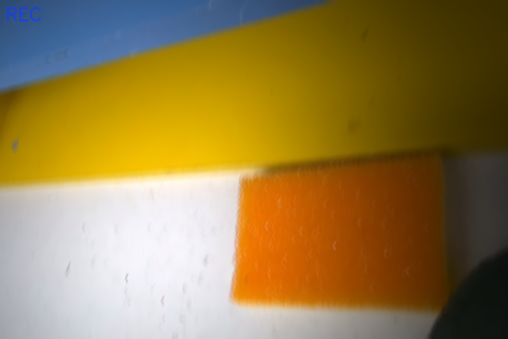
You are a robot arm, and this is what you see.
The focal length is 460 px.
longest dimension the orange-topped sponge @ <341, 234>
11.3 centimetres
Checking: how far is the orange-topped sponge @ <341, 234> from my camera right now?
23.3 centimetres
